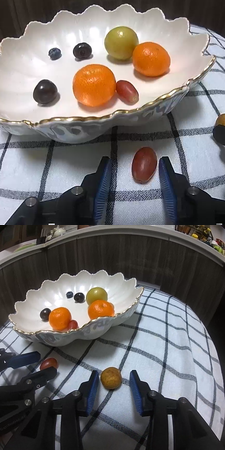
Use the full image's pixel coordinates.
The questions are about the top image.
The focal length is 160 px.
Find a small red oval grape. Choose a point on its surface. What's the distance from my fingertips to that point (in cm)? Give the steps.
Where the fingertips would meet: pixel (134, 161), depth ≈ 13.1 cm
Small red oval grape: pixel (144, 164), depth ≈ 11.7 cm
Ahead = object depth - fingertip depth = 11.7 - 13.1 = -1.4 cm
Right of the fingertips ≈ 0.8 cm
Down from the fingertips ≈ -0.1 cm
Straight-line distance = sqrt(ahead^2 + right^2 + down^2) = sqrt((-1.4)^2 + 0.8^2 + (-0.1)^2) = 1.6 cm
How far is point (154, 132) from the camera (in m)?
0.152
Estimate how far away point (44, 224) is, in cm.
6.0
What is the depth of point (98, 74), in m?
0.143
